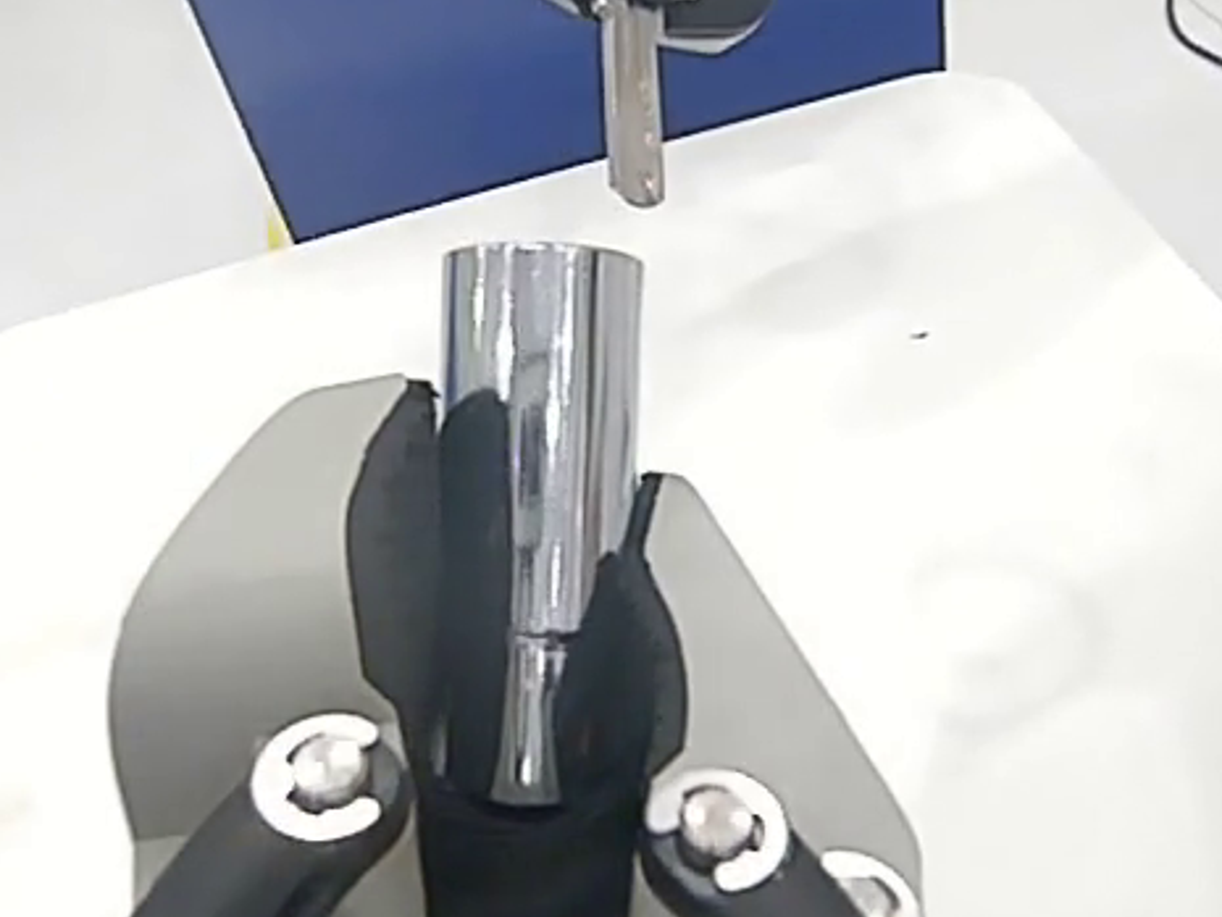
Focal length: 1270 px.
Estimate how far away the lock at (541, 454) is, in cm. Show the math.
Physical size ≈ 5.2 cm
Opposite edges: (541, 243), (541, 800)
Size in pixels = 800 - 243 = 557 px
Depth = focal length · physical size / size in pixels = 1270 · 5.2 / 557 = 11.9 cm
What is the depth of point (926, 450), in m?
0.47
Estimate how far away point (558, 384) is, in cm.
11.7
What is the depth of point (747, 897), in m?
0.08
